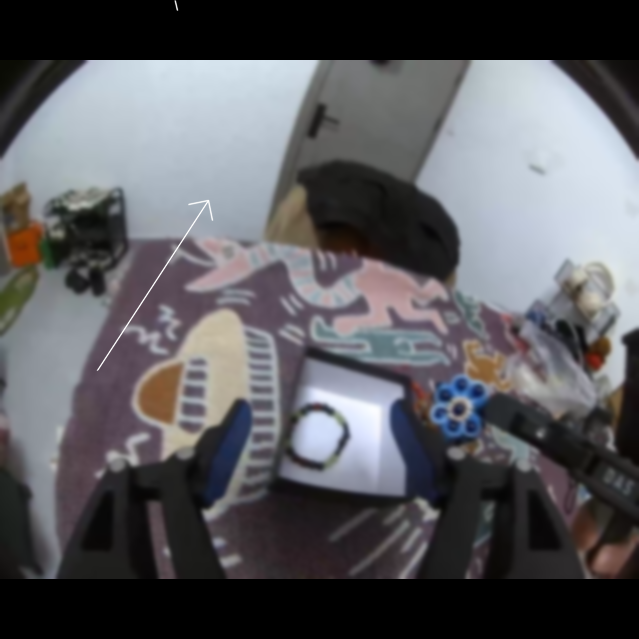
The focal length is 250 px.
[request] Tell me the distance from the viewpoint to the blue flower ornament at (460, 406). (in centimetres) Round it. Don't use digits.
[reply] twelve centimetres
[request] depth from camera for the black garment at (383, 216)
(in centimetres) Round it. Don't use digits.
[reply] fifty-eight centimetres
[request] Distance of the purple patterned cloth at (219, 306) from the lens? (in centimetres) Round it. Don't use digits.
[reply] twenty-nine centimetres
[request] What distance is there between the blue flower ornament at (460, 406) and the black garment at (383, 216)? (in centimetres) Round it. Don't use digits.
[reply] fifty-six centimetres
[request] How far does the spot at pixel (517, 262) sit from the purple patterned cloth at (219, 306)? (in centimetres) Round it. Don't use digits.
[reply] one hundred thirteen centimetres
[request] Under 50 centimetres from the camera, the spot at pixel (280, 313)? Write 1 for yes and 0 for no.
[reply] 1
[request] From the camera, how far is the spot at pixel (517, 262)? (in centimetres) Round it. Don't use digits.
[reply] eighty-two centimetres
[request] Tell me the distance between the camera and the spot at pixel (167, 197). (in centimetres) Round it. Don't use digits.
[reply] one hundred twenty-four centimetres
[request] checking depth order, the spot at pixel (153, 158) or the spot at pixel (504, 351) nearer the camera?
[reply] the spot at pixel (504, 351)
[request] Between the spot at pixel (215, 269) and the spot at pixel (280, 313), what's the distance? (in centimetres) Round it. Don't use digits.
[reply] twelve centimetres
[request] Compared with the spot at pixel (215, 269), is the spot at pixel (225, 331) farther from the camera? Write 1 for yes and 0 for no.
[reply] 0
